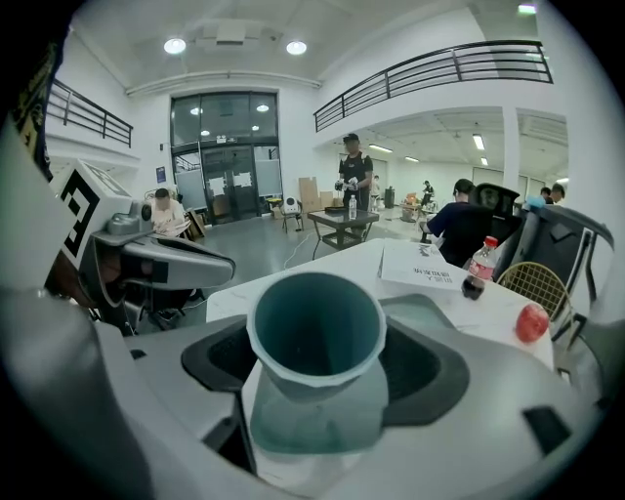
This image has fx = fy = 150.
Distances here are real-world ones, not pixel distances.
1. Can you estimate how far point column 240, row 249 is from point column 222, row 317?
250 centimetres
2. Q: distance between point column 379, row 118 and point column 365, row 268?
357 centimetres
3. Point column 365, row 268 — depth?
43 centimetres
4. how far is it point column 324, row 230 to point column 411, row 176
438 centimetres
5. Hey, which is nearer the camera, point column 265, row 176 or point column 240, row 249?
point column 240, row 249
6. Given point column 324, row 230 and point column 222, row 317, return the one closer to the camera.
point column 222, row 317
